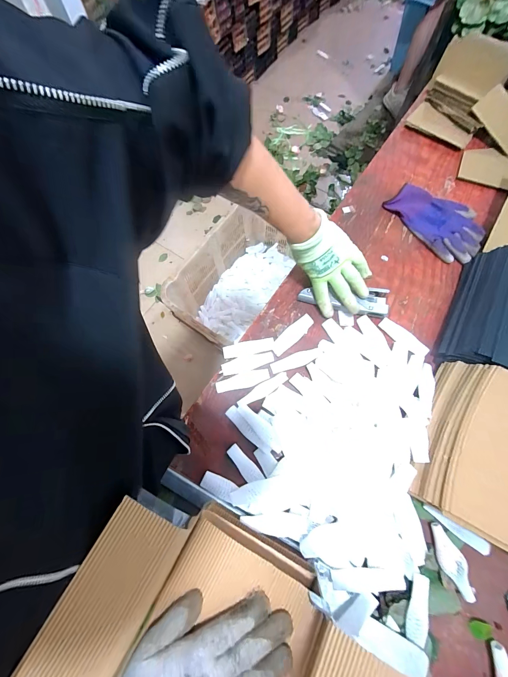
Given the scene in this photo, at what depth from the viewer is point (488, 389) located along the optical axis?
0.394 m

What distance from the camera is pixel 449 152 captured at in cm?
64.3

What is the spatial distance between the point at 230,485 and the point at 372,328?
0.345 meters

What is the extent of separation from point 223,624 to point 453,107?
996mm

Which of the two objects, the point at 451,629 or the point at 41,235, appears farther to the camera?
the point at 451,629

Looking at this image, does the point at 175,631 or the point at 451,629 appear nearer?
the point at 175,631

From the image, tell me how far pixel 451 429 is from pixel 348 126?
7.111 ft

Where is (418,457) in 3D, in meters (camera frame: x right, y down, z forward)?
(0.233, 0.169, 0.401)

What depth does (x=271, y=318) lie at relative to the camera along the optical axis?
517 mm

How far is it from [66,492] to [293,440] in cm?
28.6

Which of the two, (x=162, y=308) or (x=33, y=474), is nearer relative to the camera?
(x=33, y=474)

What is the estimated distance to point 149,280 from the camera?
4.957ft

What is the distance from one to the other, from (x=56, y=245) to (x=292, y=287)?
0.419 m

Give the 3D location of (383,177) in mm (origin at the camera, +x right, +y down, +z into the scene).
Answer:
(287, -357, 625)

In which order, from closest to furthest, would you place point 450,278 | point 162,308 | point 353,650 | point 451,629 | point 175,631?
point 353,650 → point 175,631 → point 451,629 → point 450,278 → point 162,308

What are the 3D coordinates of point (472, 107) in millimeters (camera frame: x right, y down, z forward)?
(483, -511, 623)

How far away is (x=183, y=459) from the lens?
17.43 inches

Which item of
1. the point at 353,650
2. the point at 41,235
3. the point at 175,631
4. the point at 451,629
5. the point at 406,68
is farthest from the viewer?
the point at 406,68

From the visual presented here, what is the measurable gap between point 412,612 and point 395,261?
0.544m

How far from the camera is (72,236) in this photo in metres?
0.184

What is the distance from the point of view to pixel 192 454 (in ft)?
1.457

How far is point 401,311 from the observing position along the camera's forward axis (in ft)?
1.688

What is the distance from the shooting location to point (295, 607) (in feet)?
0.919
